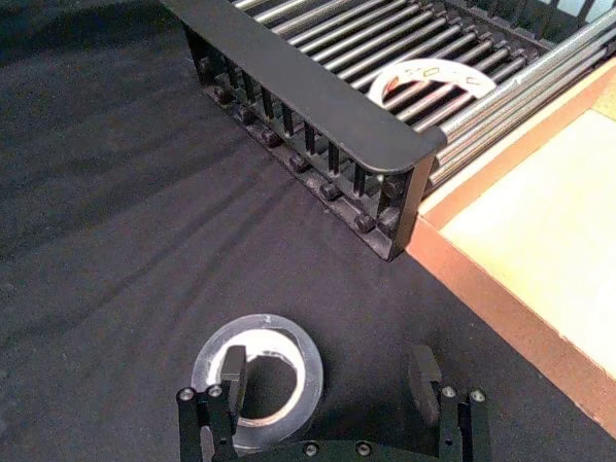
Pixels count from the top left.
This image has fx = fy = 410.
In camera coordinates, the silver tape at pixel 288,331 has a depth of 7.4 inches.
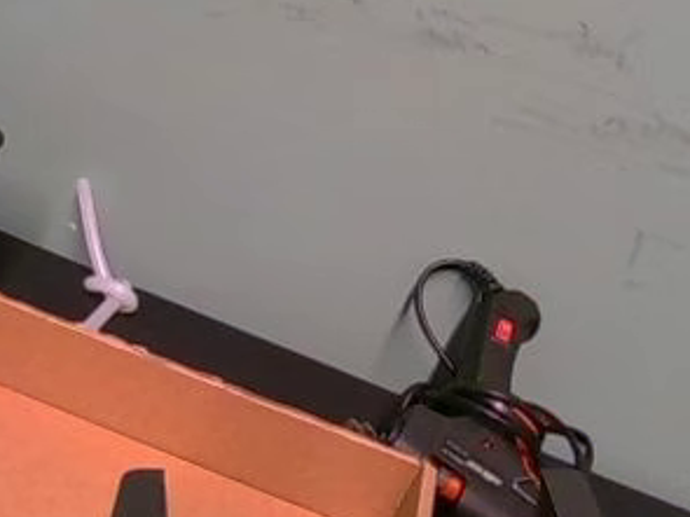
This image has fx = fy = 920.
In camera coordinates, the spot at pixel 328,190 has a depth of 16.6 inches.
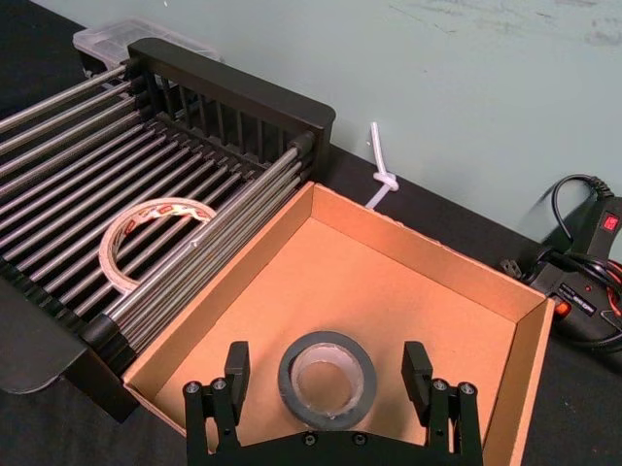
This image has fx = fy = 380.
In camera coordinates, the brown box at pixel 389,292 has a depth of 11.8 inches.
